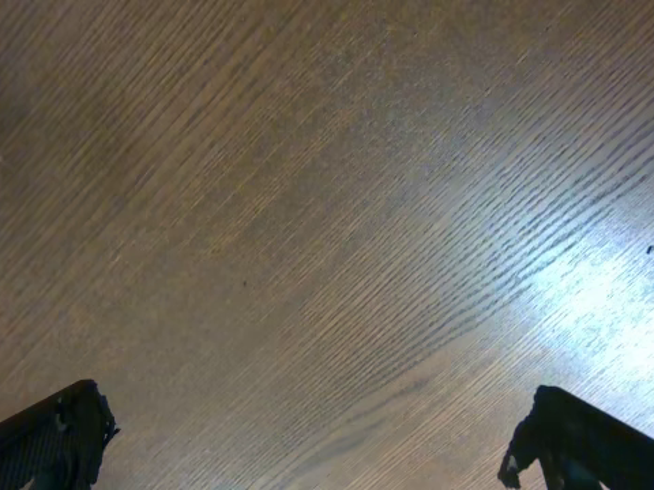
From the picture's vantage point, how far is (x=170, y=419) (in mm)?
240

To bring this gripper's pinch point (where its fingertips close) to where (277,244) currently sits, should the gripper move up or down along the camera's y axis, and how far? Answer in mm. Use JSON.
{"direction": "up", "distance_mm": 35}

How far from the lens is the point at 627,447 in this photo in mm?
68

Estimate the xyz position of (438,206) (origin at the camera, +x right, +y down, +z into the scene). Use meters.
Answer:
(0.056, -0.020, 0.223)

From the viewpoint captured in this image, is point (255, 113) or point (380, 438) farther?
point (380, 438)

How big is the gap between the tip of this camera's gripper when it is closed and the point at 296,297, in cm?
13.4

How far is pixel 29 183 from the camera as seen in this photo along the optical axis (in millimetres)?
202

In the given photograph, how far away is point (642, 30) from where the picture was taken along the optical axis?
211 millimetres

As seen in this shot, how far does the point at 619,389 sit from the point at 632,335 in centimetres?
3.5

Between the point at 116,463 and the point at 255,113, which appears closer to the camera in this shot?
the point at 255,113

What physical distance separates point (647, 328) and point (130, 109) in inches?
11.72

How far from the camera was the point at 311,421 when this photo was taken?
0.813ft

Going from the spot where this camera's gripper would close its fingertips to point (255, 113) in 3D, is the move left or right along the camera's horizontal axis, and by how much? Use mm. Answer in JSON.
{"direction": "left", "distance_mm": 31}

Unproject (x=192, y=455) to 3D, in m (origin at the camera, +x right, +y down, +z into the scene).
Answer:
(-0.076, 0.119, 0.247)

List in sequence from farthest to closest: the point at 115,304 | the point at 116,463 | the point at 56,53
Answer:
the point at 116,463
the point at 115,304
the point at 56,53

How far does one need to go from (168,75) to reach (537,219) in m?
0.194

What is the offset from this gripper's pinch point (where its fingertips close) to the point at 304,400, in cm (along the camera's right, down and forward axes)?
(-1.0, 5.2, 14.9)

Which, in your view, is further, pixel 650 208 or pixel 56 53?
pixel 650 208

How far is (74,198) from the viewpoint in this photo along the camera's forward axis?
205mm

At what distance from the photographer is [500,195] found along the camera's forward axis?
0.737 ft

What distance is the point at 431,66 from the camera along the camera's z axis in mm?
206

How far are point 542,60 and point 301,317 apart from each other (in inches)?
6.77

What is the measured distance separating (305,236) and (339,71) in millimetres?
79

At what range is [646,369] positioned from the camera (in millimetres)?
260

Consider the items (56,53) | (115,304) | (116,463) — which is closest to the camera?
(56,53)

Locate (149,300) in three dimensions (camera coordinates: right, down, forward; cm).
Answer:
(-9.0, 2.8, 22.2)
